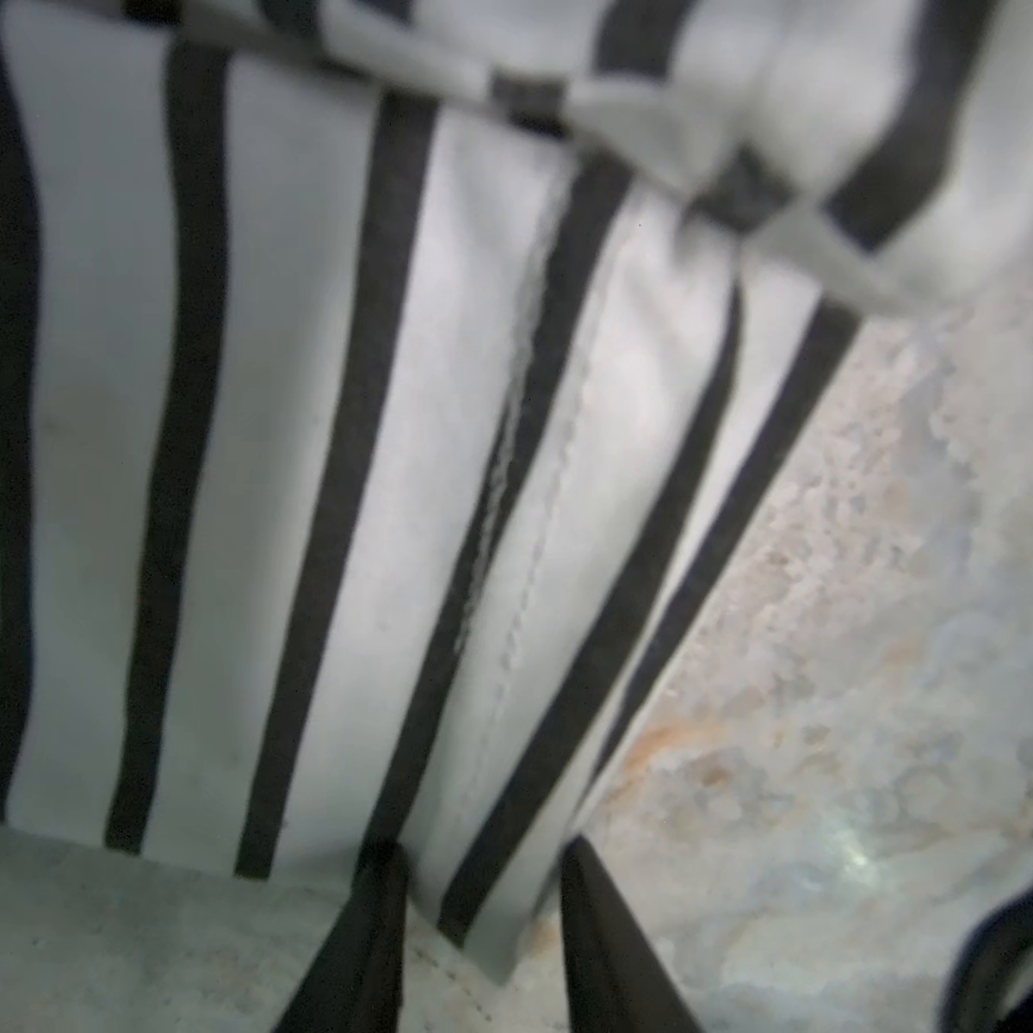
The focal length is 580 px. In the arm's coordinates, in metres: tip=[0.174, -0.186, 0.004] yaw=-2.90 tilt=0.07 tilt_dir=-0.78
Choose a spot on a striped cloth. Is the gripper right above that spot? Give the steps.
Striped cloth: pixel (236, 406)
Spot straight below the gripper: (476, 865)
Offset right in the image ≈ -0.026 m
Offset up in the image ≈ 0.070 m
Image right, in the arm's axes = (cos(yaw), sin(yaw)) = (cos(-2.90), sin(-2.90)) = (-0.971, -0.239)
Image up, in the arm's axes = (-sin(yaw), cos(yaw)) = (0.239, -0.971)
Move = offset right × image right + offset up × image up = -0.026 × (-0.971, -0.239) + 0.070 × (0.239, -0.971) = (0.042, -0.062) m
New position = tip + move = (0.174, -0.186) + (0.042, -0.062) = (0.216, -0.248) m
Length of the move = √(0.042² + (-0.062)²) = 0.075 m
Lined up (within 0.02 m)? 0.075 ≥ 0.02, so no
